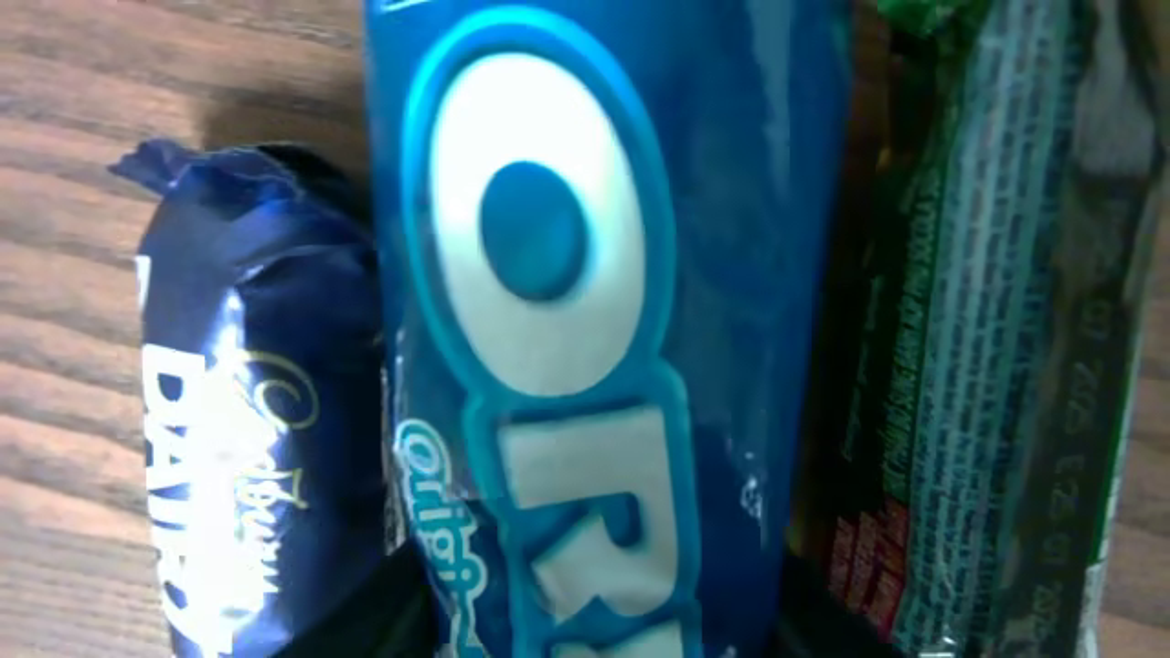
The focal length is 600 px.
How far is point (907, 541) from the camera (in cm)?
7.1
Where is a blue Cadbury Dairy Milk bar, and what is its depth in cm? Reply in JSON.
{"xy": [258, 258], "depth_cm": 6.7}
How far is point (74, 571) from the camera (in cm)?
10.8
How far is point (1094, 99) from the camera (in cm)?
5.4
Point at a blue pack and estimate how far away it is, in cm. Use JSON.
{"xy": [611, 130], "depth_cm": 4.9}
